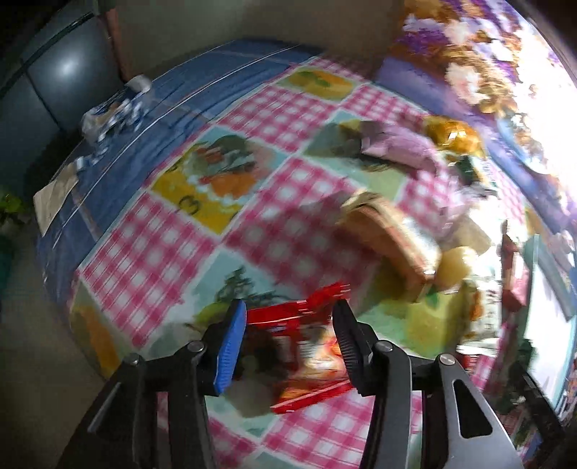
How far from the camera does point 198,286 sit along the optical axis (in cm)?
17.6

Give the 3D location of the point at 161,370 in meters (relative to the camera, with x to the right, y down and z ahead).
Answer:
(-0.047, 0.045, 0.063)

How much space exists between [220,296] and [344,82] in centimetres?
38.5

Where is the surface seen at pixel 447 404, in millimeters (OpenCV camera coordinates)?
(49, 48, 41)

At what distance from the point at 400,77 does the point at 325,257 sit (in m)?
0.37

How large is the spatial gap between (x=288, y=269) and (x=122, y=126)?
1.182 feet

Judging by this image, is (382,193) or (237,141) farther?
(237,141)

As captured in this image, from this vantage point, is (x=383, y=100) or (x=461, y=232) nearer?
(x=461, y=232)

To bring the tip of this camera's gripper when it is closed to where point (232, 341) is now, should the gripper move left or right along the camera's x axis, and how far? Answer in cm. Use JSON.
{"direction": "left", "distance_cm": 2.3}

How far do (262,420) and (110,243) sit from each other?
9.11 inches

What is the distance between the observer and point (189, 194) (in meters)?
0.21

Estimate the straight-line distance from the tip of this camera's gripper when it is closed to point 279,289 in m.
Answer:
0.05

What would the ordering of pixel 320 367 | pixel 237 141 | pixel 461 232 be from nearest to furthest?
pixel 320 367 → pixel 461 232 → pixel 237 141

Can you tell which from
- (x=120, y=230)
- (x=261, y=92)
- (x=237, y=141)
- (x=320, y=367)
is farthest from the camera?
(x=261, y=92)

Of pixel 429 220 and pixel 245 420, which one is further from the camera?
pixel 429 220

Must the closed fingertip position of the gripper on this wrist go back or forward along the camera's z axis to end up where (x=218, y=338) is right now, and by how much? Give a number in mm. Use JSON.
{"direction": "back", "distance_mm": 49}

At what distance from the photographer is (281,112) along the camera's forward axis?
26.0 cm

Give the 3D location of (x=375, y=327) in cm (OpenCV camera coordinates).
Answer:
(7.3, 6.6, 16.7)

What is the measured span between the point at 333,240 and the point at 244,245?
78mm

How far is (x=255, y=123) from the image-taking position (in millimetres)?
251

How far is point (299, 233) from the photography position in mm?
196

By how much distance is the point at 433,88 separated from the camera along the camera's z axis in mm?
250

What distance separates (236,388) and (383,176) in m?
0.25

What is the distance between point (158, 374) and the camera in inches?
2.39

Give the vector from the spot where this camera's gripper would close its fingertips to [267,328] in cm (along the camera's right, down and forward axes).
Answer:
(-1.3, 1.9, 1.0)

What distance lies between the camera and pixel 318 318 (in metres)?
0.14

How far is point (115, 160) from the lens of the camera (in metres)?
0.23
